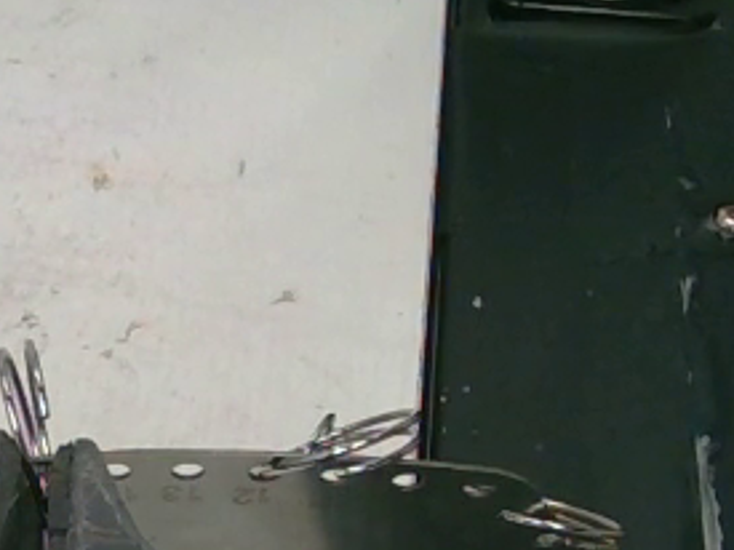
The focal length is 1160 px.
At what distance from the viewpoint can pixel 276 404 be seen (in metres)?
0.30

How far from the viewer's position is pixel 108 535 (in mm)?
102

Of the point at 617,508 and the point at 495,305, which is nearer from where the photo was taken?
the point at 617,508

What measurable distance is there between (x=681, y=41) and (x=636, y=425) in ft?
0.49

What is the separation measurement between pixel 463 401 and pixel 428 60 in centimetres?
13.1

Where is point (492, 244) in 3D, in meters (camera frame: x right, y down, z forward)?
(0.033, -0.008, 0.343)

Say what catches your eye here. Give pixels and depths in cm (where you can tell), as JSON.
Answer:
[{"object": "black strip", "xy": [668, 473], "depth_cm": 30.2}, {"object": "keyring", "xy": [292, 540]}]

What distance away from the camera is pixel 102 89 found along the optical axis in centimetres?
36.8

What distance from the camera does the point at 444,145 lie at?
369 mm

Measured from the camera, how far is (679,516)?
0.967 feet

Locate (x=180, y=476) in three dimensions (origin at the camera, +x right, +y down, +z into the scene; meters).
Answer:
(-0.025, 0.027, 0.154)

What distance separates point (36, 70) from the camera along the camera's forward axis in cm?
37.2

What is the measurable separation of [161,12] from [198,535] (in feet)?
0.89

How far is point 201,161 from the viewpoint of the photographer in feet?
1.16

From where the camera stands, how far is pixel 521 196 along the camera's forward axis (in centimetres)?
35.5

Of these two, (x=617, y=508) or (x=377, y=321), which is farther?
(x=377, y=321)

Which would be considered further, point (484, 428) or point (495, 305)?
point (495, 305)
